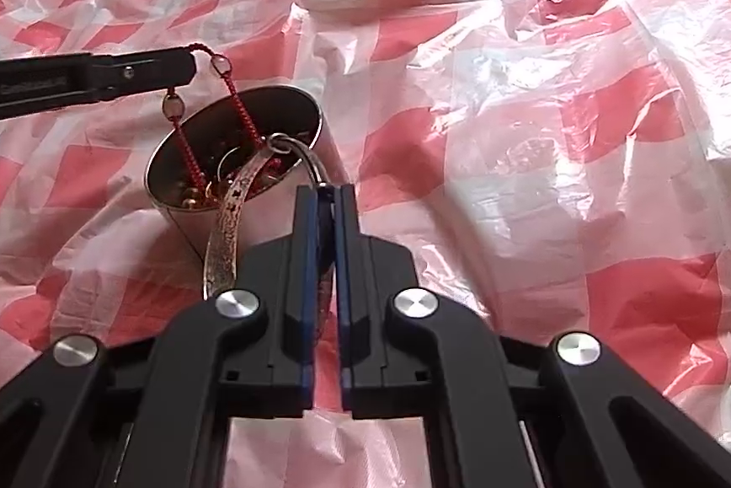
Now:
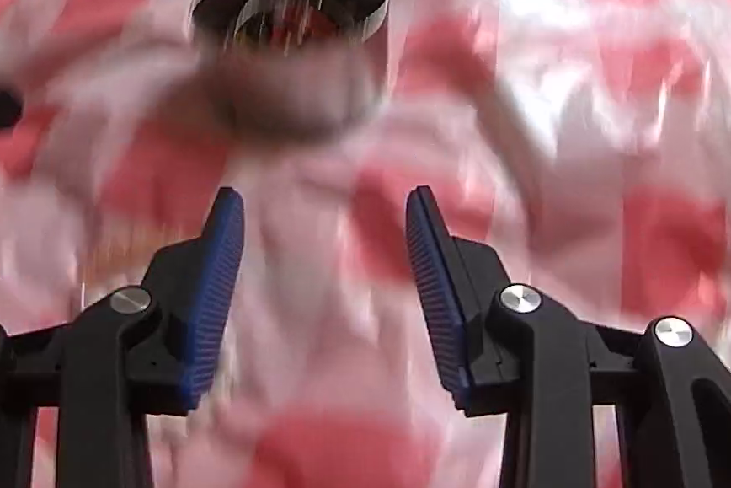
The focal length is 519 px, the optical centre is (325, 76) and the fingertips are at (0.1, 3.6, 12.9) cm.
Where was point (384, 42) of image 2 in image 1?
[335, 160]
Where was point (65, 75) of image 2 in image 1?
[65, 243]
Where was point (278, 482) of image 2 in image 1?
out of view
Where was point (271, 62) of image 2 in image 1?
[223, 210]
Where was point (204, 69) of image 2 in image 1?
[176, 222]
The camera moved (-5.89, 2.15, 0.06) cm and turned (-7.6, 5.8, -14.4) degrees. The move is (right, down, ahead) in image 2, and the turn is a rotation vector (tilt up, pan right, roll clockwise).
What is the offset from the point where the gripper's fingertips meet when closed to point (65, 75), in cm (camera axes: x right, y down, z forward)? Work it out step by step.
In image 1: (65, 243)
Lens distortion: too large to triangulate
Depth: about 28.9 cm
Right of the camera: about -15.9 cm
Down from the camera: about -0.1 cm
From the fingertips = (right, down, depth) - fingertips = (-15.9, -0.1, 28.9) - (0.1, 3.6, 12.9) = (-16.0, -3.7, 16.0) cm
Would closing now pinch that exact spot? no
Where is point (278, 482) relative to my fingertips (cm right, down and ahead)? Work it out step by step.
In image 1: out of view, so can't triangulate
Depth: about 12.1 cm
Right of the camera: about -1.4 cm
Down from the camera: about 12.3 cm
From the fingertips = (right, down, depth) - fingertips = (-1.4, 12.3, 12.1) - (0.1, 3.6, 12.9) = (-1.5, 8.7, -0.8) cm
Would closing now pinch that exact spot? no
